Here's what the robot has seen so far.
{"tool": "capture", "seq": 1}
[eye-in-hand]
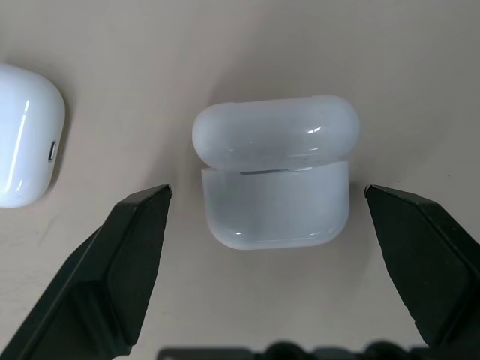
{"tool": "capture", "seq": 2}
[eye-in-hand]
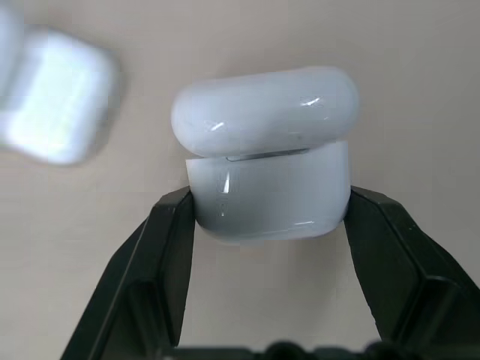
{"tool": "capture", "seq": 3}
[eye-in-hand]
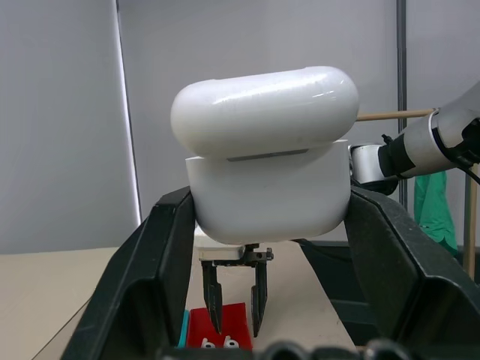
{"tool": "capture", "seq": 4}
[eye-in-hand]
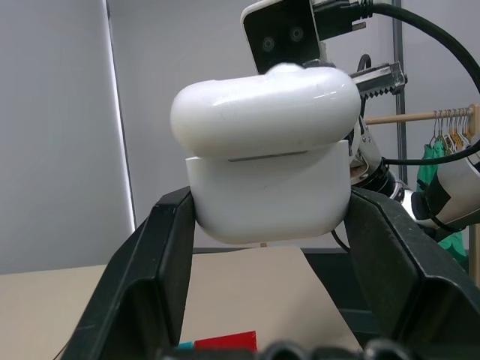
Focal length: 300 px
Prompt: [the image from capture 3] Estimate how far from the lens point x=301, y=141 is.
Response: The camera is 7.9 centimetres from point x=301, y=141.

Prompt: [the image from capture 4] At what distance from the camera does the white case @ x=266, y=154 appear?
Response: 8.0 centimetres, roughly.

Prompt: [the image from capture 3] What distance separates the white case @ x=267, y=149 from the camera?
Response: Looks like 8.1 centimetres.

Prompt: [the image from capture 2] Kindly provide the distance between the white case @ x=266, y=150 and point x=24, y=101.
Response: They're about 8.7 centimetres apart.

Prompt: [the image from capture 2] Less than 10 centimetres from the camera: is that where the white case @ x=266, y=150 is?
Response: yep

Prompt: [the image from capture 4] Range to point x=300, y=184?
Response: 8.7 centimetres or so.

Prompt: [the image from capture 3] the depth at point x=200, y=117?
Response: That's 7.5 centimetres.

